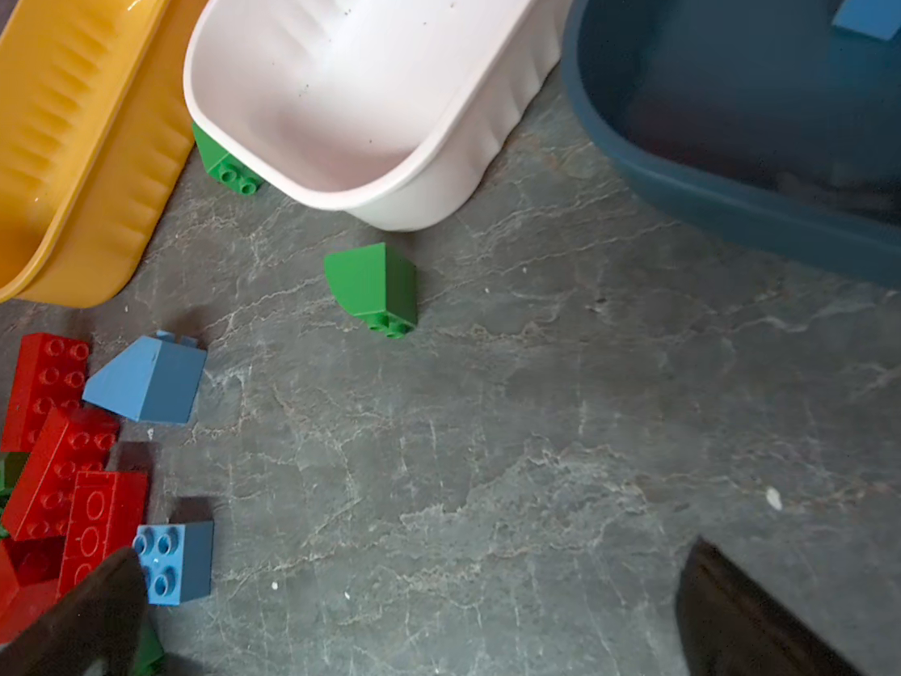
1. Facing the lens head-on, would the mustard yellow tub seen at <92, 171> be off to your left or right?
right
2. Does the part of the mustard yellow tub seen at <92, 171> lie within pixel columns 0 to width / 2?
yes
